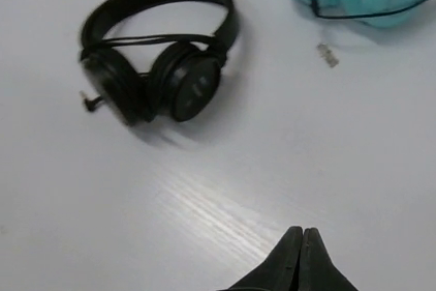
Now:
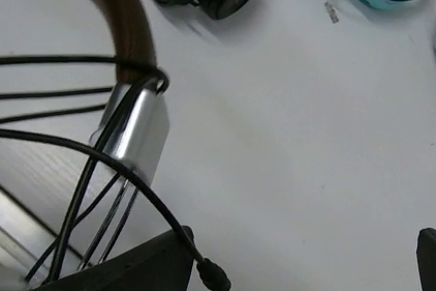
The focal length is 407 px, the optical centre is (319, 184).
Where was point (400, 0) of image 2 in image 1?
[412, 6]
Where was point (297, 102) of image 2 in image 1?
[296, 189]
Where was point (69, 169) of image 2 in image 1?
out of view
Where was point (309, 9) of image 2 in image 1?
[299, 62]
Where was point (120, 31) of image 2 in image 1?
moved
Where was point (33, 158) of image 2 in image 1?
out of view
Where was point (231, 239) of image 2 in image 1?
out of view
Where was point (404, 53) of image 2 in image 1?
out of view
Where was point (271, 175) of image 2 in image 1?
out of view
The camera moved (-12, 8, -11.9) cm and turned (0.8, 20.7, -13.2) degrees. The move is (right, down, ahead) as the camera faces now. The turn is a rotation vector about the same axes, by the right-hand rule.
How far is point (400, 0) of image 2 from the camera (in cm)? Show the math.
In image 1: (412, 6)
Lens distortion: small
Without the rotation = (412, 6) rotated by (-0.8, -20.7, 13.2) degrees = (300, 27)
Shift in x = 300 - 400 = -100 px
Pixels from centre = 300 - 319 = -19 px
Depth = (focal length * move right - pixels from centre * move ahead) / shift = (407 * (-12) - (-19) * (-11.9)) / (-100) = (-4884 - 226.1) / (-100) = -5110.1 / (-100) = 51.1 cm
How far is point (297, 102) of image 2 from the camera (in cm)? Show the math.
In image 1: (296, 189)
Lens distortion: small
Without the rotation = (296, 189) rotated by (-0.8, -20.7, 13.2) degrees = (138, 171)
Shift in x = 138 - 297 = -159 px
Pixels from centre = 138 - 319 = -181 px
Depth = (focal length * move right - pixels from centre * move ahead) / shift = (407 * (-12) - (-181) * (-11.9)) / (-159) = (-4884 - 2153.9) / (-159) = -7037.9 / (-159) = 44.3 cm
